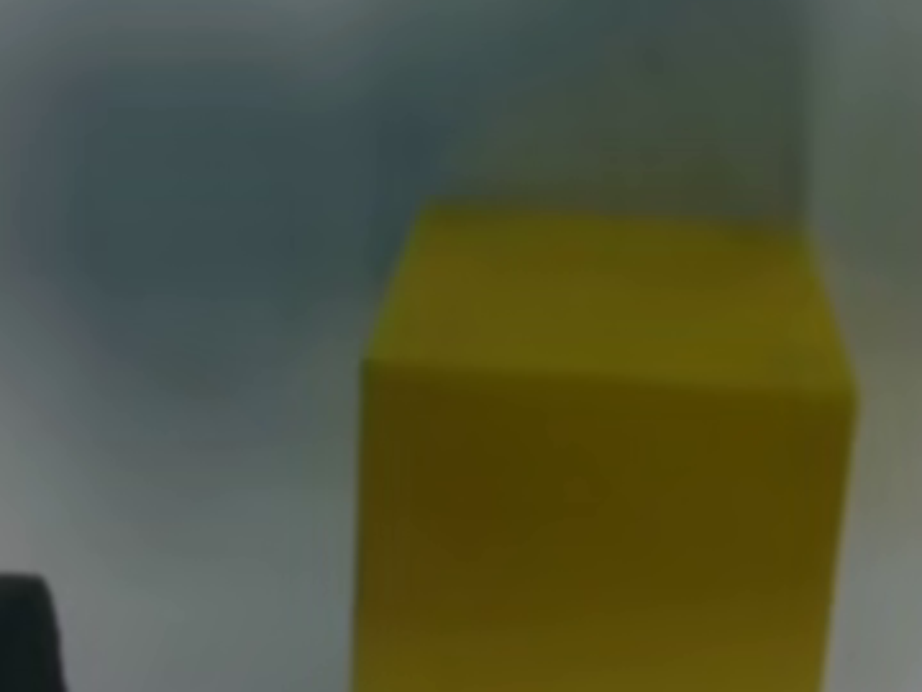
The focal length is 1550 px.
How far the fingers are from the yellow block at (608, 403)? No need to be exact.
Around 2 cm.
